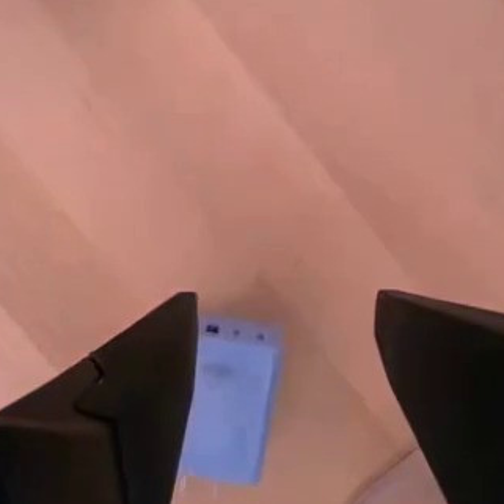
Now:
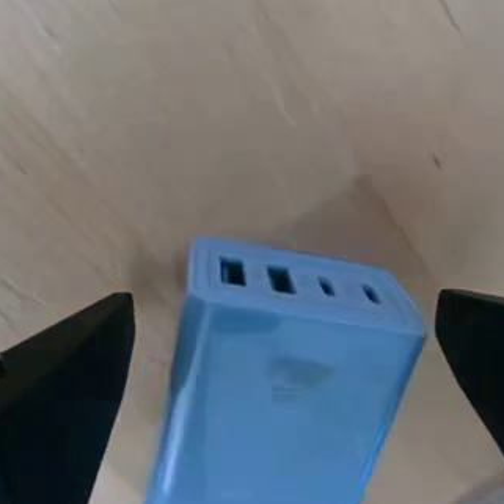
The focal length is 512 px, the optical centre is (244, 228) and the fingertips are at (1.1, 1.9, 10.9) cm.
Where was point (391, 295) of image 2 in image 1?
[271, 337]
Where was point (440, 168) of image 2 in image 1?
[299, 269]
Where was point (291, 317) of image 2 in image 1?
[215, 345]
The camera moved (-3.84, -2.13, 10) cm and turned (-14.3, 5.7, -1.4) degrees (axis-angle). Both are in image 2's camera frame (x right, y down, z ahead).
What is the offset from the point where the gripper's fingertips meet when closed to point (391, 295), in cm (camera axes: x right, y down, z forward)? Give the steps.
Match in image 1: (271, 337)
Lens distortion: small
Without the rotation = (271, 337) rotated by (14.3, -5.7, 1.4) degrees = (219, 207)
Disparity in x = 219 - 391 = -172 px
Pixels from centre = 219 - 244 = -25 px
Depth = (focal length * move right - pixels from centre * move ahead) / disparity = (512 * (-3.84) - (-25) * 10) / (-172) = (-1966.08 - (-250)) / (-172) = -1716.08 / (-172) = 10.0 cm
Right of the camera = (x - centre x) * depth / focal length = (391 - 244) * 10.0 / 512 = 2.9 cm
Down from the camera = (y - centre y) * depth / focal length = (295 - 228) * 10.0 / 512 = 1.3 cm
Offset = (right, down, depth) - fingertips = (2.9, 1.3, 10.0) - (1.1, 1.9, 10.9) = (1.8, -0.6, -0.9) cm
Between the fingers? yes
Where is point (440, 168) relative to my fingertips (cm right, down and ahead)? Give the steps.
Match in image 1: (299, 269)
Lens distortion: small
Without the rotation = (299, 269) rotated by (14.3, -5.7, 1.4) degrees = (248, 141)
Disparity in x = 248 - 440 = -192 px
Pixels from centre = 248 - 244 = 4 px
Depth = (focal length * move right - pixels from centre * move ahead) / disparity = (512 * (-3.84) - 4 * 10) / (-192) = (-1966.08 - 40) / (-192) = -2006.08 / (-192) = 10.4 cm
Right of the camera = (x - centre x) * depth / focal length = (440 - 244) * 10.4 / 512 = 4.0 cm
Down from the camera = (y - centre y) * depth / focal length = (168 - 228) * 10.4 / 512 = -1.2 cm
Offset = (right, down, depth) - fingertips = (4.0, -1.2, 10.4) - (1.1, 1.9, 10.9) = (2.9, -3.1, -0.5) cm
Between the fingers? no
